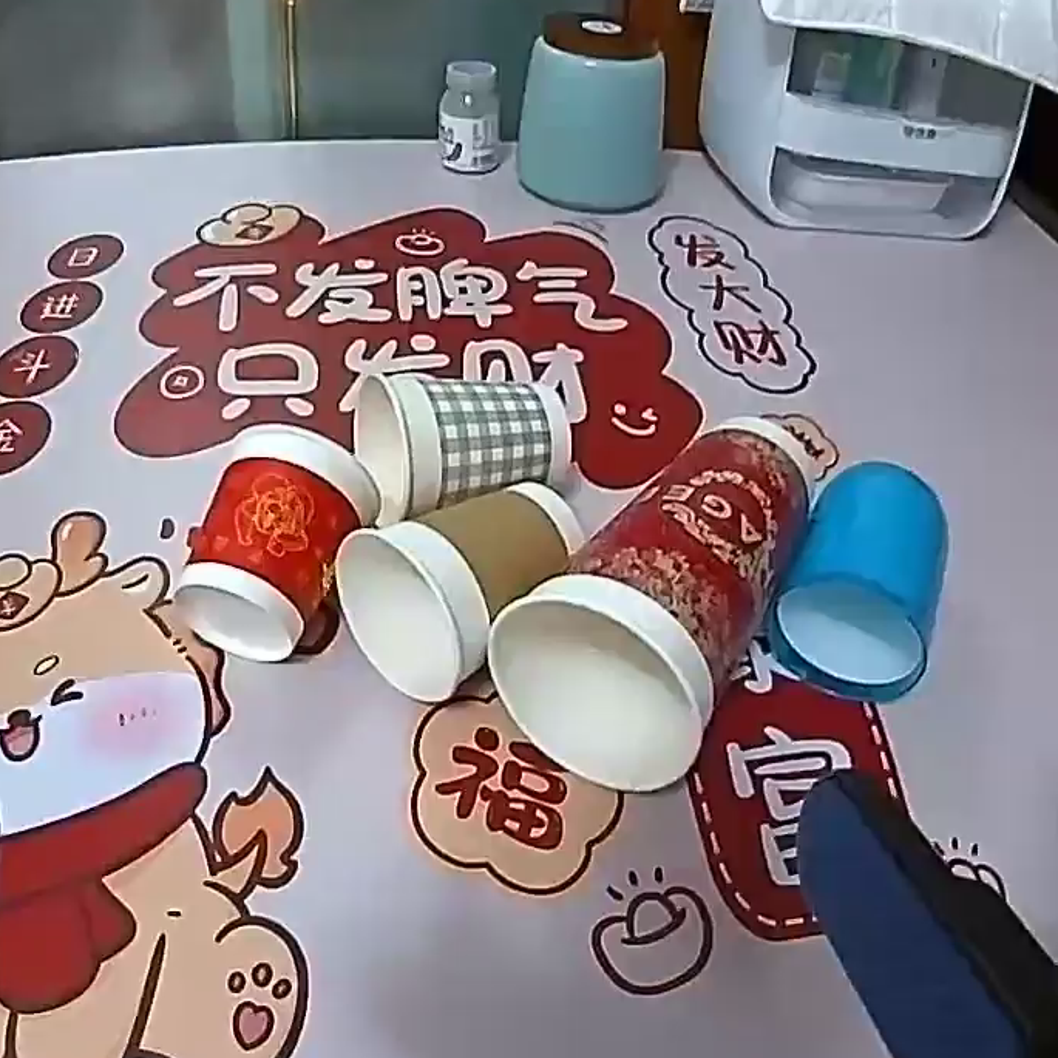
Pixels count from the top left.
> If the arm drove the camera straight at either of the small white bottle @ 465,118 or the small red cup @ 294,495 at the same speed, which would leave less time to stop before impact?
the small red cup
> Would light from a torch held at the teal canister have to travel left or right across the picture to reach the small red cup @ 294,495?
left
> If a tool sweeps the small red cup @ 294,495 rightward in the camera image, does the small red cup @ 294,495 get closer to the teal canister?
yes
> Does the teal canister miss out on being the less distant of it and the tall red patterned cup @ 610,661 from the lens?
yes
